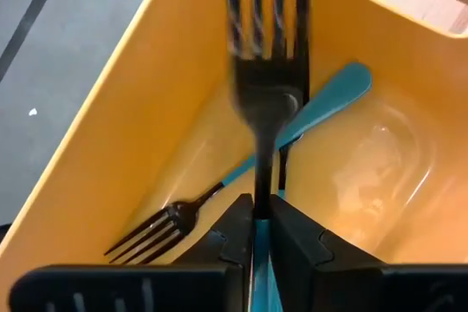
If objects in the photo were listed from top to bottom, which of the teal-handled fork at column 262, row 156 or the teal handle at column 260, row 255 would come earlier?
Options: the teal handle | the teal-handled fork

the teal-handled fork

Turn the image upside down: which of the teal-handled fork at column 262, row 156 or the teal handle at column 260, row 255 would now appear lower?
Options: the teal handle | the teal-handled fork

the teal-handled fork

